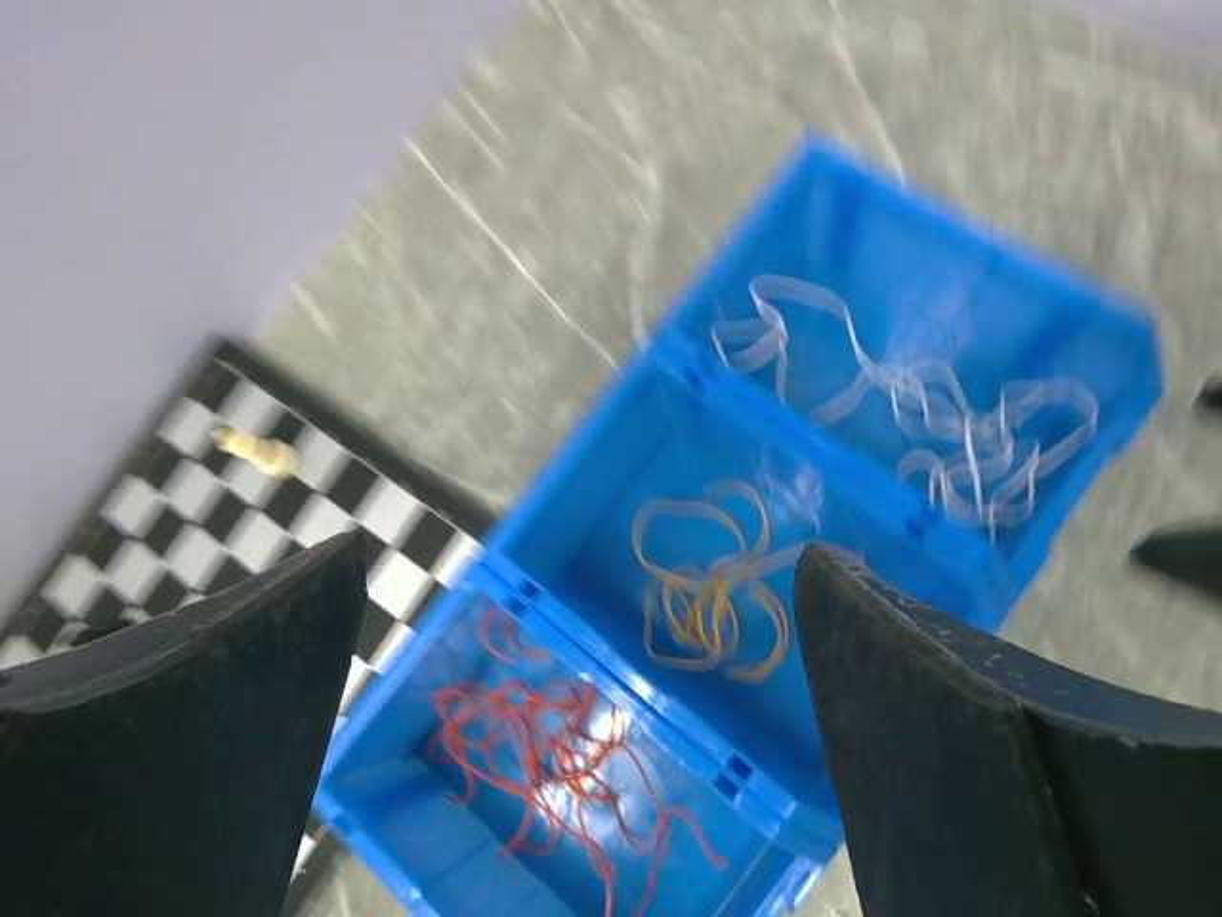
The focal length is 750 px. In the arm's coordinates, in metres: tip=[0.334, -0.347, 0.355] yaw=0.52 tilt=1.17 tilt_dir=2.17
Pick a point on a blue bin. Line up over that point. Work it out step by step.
Blue bin: at (434, 849)
Going straight down, the gripper lands at: (697, 639)
Offset right in the image: about -0.140 m
Offset up in the image: about -0.116 m
Image right, in the arm's axes = (cos(yaw), sin(yaw)) = (cos(0.52), sin(0.52)) = (0.868, 0.497)
Image up, in the arm's axes = (-sin(yaw), cos(yaw)) = (-0.497, 0.868)
Move = offset right * image right + offset up * image up = -0.140 * (0.868, 0.497) + (-0.116) * (-0.497, 0.868) = (-0.064, -0.170) m
Target = tip + move = (0.334, -0.347) + (-0.064, -0.170) = (0.270, -0.517) m
Distance to move = sqrt((-0.064)^2 + (-0.170)^2) = 0.182 m
Lined up before moving (within 0.02 m)? 0.182 >= 0.02, so no
